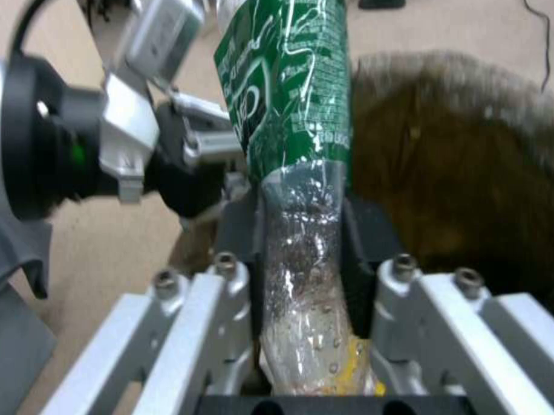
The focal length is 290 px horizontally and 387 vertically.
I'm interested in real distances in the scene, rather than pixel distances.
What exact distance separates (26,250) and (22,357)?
0.539ft

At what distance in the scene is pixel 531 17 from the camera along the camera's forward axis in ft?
3.627

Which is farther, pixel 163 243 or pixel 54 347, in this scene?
pixel 163 243

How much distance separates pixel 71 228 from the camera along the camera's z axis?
102.6 cm

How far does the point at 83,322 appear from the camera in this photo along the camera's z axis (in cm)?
73.3

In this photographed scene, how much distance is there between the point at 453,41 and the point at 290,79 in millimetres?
1308

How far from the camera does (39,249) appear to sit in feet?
2.064

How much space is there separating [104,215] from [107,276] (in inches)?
10.53

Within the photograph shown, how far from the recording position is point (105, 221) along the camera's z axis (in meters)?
0.990

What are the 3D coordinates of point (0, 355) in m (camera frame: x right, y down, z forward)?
(-0.520, 0.209, 0.550)

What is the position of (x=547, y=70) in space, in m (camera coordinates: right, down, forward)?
(0.806, -0.307, 0.876)

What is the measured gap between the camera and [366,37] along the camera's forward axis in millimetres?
1376

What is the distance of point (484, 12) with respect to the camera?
123.6 centimetres

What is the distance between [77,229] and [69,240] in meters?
0.036

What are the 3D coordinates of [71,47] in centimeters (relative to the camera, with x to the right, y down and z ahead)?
(-105.8, -61.9, 150.7)

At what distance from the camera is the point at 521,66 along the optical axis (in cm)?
92.4

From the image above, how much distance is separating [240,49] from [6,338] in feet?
2.318

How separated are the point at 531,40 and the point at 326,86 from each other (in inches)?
50.79

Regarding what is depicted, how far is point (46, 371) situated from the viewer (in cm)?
66.6
